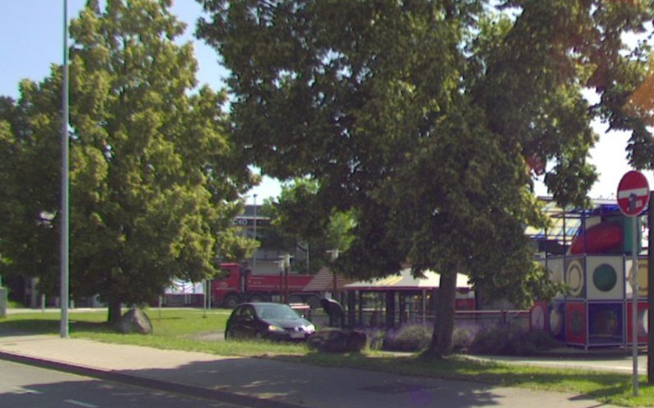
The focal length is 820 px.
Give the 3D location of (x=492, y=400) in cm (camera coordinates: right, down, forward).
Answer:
(203, 236, 987)

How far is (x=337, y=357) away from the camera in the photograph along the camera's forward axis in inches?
673

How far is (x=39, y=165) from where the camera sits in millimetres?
29215

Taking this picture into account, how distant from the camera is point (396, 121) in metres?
11.2

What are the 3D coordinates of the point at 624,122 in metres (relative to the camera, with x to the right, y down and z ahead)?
(5.37, -1.47, 14.32)

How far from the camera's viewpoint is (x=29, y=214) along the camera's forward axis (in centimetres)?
3089

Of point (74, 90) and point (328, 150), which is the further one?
point (74, 90)

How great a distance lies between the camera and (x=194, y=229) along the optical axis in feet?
94.0

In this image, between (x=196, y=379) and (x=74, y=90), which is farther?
(x=74, y=90)

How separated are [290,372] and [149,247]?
14816 millimetres

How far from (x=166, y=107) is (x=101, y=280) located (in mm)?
6546

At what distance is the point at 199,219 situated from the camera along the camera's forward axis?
28.6m

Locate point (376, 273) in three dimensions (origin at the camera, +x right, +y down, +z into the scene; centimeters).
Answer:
(96, 129, 1575)

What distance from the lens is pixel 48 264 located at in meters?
30.5

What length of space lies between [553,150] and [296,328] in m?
13.1

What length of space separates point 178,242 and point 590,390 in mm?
19693

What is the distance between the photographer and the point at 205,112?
1210 inches

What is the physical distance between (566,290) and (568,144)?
369cm

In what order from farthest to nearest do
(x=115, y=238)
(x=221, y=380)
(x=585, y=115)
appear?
(x=115, y=238), (x=585, y=115), (x=221, y=380)

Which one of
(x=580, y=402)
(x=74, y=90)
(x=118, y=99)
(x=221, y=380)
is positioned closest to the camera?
(x=580, y=402)

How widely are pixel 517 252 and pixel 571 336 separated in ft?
39.1

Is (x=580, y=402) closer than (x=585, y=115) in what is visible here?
Yes

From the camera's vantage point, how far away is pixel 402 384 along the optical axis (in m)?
11.6
